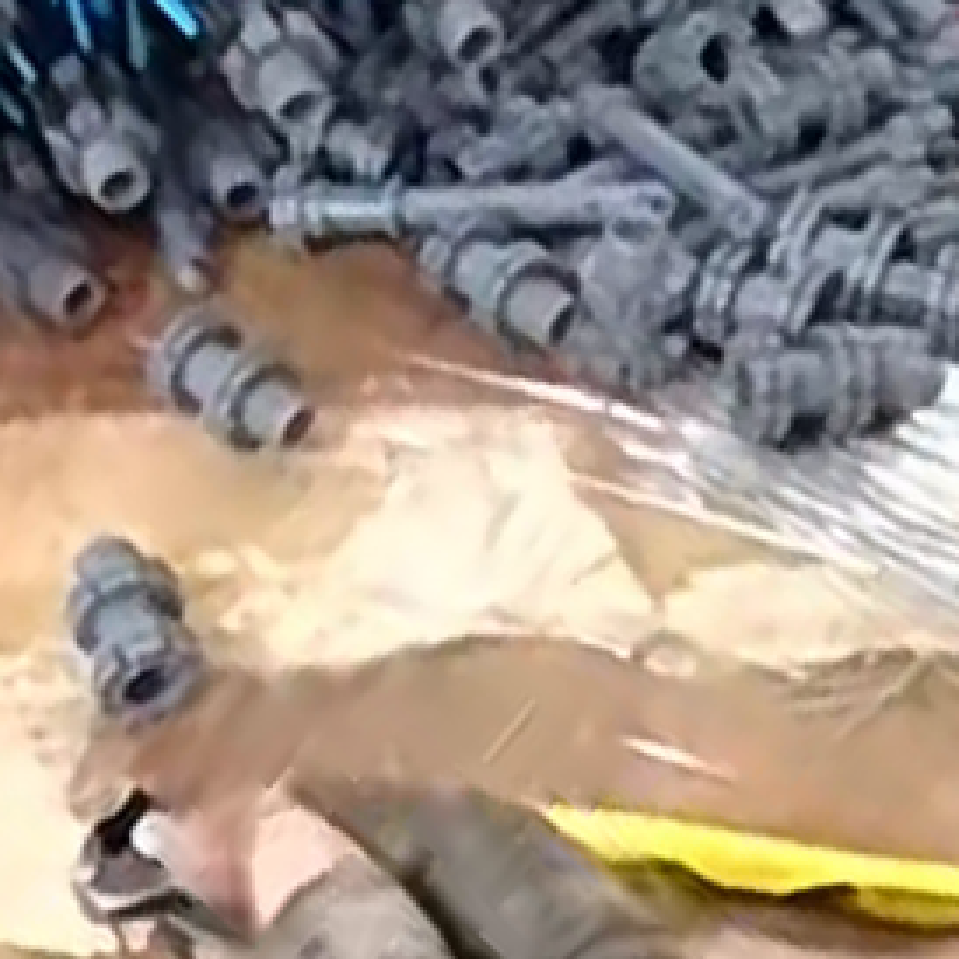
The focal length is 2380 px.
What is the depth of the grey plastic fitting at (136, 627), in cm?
48.4
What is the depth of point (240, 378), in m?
0.524
